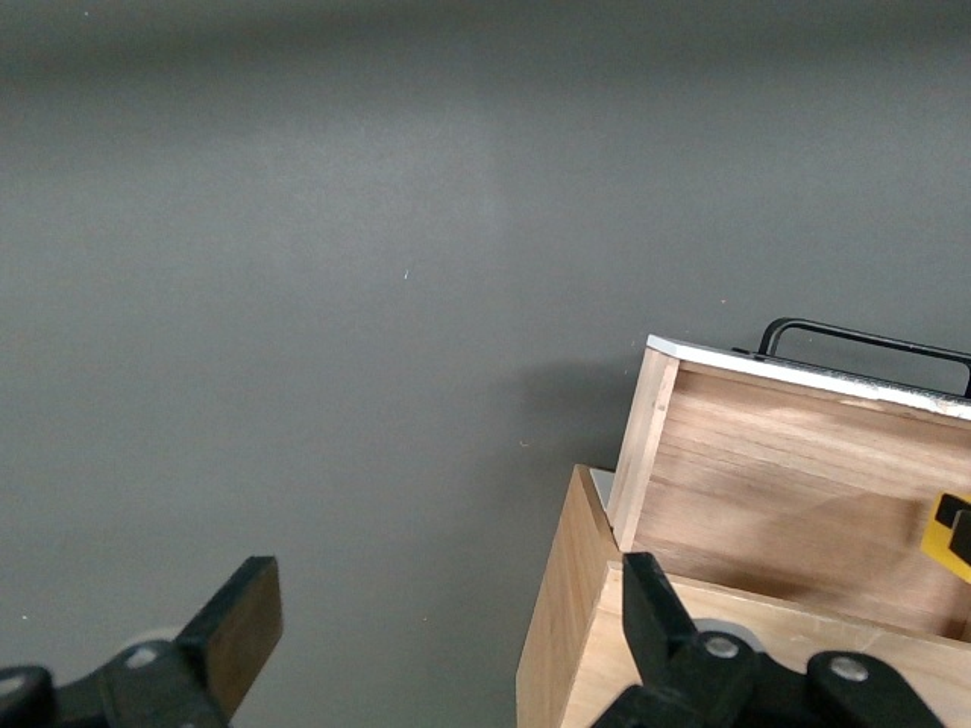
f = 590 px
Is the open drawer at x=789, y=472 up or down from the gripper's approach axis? down
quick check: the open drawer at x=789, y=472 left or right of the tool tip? right
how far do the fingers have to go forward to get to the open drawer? 29.3 cm
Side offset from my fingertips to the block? 34.2 cm right
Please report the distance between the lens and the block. 42.7 cm
